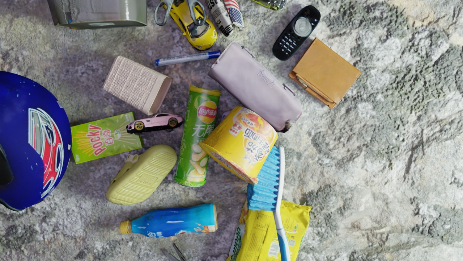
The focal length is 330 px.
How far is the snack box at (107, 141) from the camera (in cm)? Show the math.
Opposite edges: (72, 154), (141, 136)
Actual span across the line of sight ≈ 16.1 cm
Span in the image = √((141 - 72)² + (154 - 136)²) = 71 px
Distance = focal length × actual span / span in the image = 330 × 16.1 / 71 = 74.8 cm
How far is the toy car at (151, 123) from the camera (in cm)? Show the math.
Opposite edges: (126, 126), (182, 120)
Actual span across the line of sight ≈ 12.5 cm
Span in the image = √((182 - 126)² + (126 - 120)²) = 56 px
Distance = focal length × actual span / span in the image = 330 × 12.5 / 56 = 73.7 cm
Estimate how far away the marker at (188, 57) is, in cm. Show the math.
Opposite edges: (155, 63), (220, 53)
Actual span across the line of sight ≈ 14.7 cm
Span in the image = √((220 - 155)² + (63 - 53)²) = 66 px
Distance = focal length × actual span / span in the image = 330 × 14.7 / 66 = 73.5 cm
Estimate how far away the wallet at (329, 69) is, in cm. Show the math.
Opposite edges: (302, 56), (348, 90)
Actual span across the line of sight ≈ 12.9 cm
Span in the image = √((348 - 302)² + (90 - 56)²) = 57 px
Distance = focal length × actual span / span in the image = 330 × 12.9 / 57 = 74.7 cm
